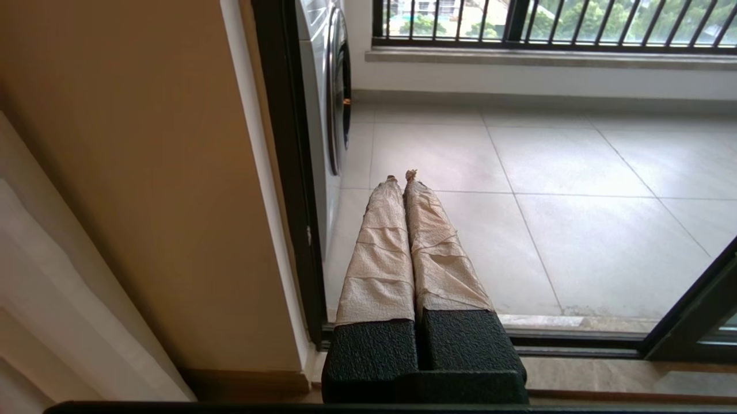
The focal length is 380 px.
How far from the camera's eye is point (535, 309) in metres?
1.138

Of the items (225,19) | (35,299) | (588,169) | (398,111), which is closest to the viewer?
(225,19)

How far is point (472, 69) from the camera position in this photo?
199.4 cm

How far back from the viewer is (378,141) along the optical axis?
1.848 m

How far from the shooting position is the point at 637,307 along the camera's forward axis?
3.750 feet

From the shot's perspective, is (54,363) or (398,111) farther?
(398,111)

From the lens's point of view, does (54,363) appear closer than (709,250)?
Yes

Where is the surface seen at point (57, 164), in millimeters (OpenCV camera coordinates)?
(-439, -66, 517)

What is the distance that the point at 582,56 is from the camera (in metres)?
1.939

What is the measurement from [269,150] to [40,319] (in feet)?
1.278

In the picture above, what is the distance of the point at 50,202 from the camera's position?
0.490 m

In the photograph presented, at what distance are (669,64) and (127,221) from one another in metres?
2.469

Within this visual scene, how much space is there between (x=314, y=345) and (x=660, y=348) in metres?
0.906

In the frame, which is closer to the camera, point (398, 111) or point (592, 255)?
point (592, 255)

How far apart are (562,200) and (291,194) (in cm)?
127.4

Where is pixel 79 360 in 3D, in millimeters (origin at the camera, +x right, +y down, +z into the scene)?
(-438, 225, 553)

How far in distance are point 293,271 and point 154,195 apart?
1.024 feet

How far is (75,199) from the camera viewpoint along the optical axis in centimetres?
55.6

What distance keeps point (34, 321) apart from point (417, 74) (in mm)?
1918

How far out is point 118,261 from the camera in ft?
2.106

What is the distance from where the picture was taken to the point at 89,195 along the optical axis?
0.549m

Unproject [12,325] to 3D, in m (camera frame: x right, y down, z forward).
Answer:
(-0.468, 0.150, 0.481)

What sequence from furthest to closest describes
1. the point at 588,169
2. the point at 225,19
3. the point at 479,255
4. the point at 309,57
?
1. the point at 588,169
2. the point at 479,255
3. the point at 309,57
4. the point at 225,19
